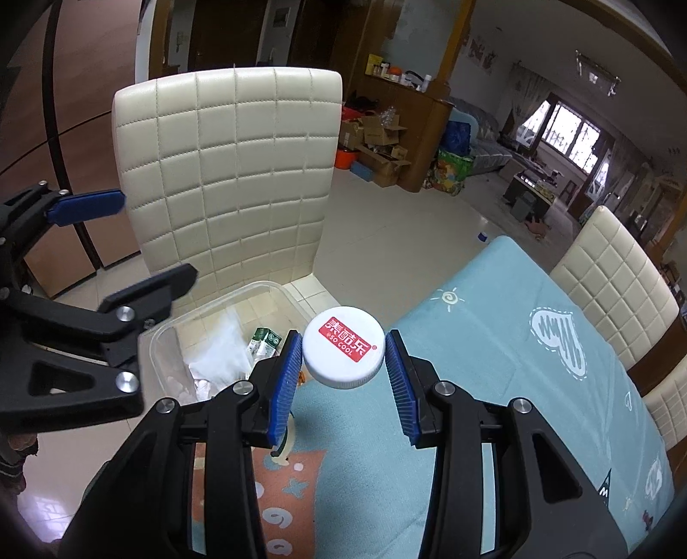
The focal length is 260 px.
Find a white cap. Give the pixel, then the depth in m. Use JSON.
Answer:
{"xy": [344, 353], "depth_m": 0.113}

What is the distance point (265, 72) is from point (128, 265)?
1.311m

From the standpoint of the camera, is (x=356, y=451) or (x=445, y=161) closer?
(x=356, y=451)

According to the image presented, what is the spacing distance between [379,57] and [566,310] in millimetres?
2489

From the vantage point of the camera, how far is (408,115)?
72.08 inches

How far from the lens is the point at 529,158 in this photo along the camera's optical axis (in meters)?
4.016

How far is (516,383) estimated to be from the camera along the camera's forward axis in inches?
10.01

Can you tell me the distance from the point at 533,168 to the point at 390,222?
364.7cm

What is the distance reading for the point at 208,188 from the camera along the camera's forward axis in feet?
1.223

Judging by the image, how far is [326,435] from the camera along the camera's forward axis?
0.190m

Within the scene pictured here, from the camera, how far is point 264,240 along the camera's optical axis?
52.4 centimetres

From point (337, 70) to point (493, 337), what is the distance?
2669mm

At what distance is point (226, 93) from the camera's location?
29.8 cm

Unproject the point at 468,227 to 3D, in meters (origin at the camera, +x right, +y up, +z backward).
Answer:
(1.054, 0.407, -2.031)

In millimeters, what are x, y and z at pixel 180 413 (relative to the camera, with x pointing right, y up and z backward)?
(-50, -42, -62)

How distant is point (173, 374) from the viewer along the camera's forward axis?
0.369 metres

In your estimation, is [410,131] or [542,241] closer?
[410,131]

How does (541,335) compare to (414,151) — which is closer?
(541,335)
